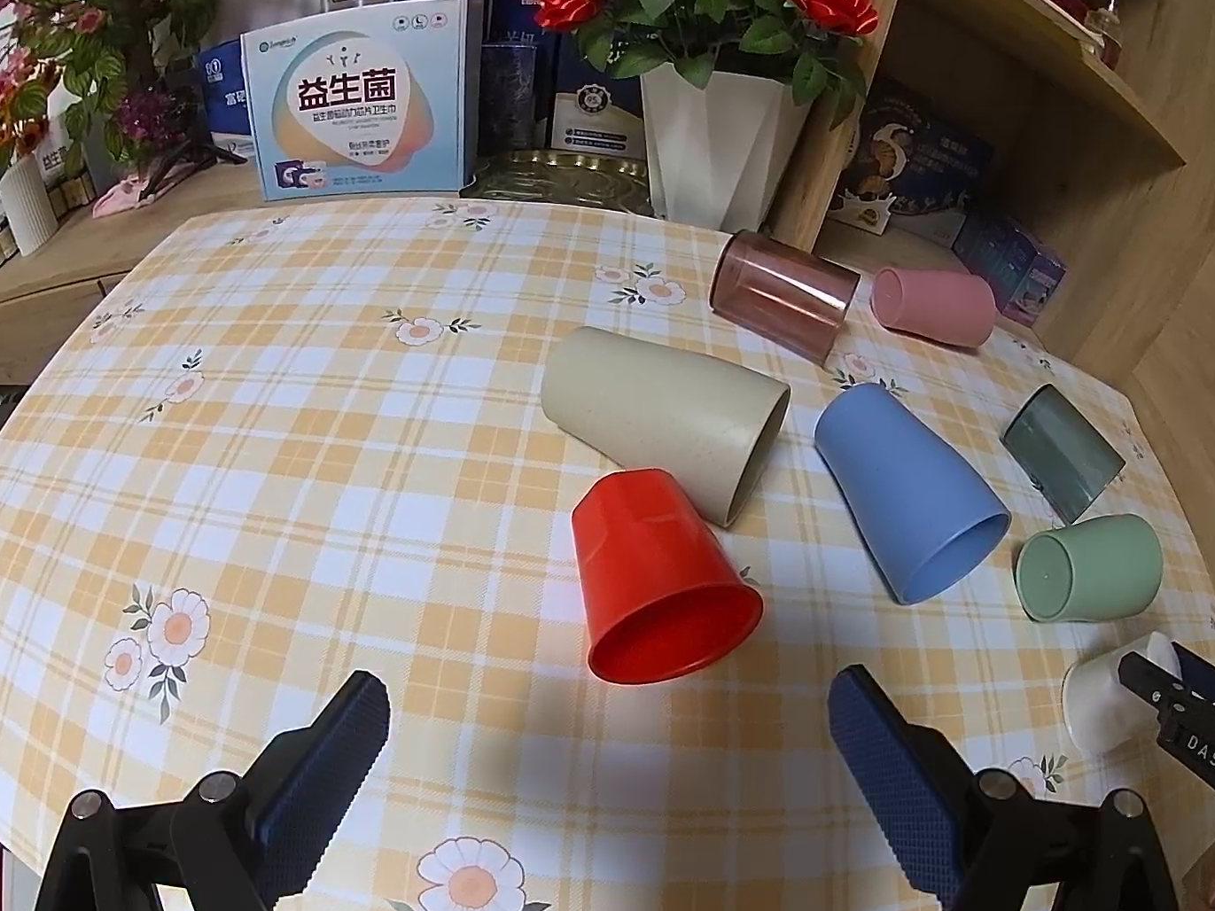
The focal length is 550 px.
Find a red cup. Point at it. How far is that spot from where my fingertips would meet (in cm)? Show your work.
Where the fingertips would meet: pixel (604, 657), depth ≈ 13.1 cm
Red cup: pixel (695, 612), depth ≈ 21.6 cm
Forward = object depth - fingertip depth = 21.6 - 13.1 = 8.5 cm
Right of the fingertips ≈ 3.7 cm
Down from the fingertips ≈ 0.5 cm
Straight-line distance = sqrt(forward^2 + right^2 + down^2) = sqrt(8.5^2 + 3.7^2 + 0.5^2) = 9.3 cm
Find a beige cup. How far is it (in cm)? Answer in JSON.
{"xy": [695, 416], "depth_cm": 22.0}
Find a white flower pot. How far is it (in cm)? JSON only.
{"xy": [720, 144], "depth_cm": 40.0}
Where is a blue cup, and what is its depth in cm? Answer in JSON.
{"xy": [926, 512], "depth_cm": 21.3}
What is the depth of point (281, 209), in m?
0.430
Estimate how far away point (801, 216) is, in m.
0.444
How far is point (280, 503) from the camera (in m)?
0.239
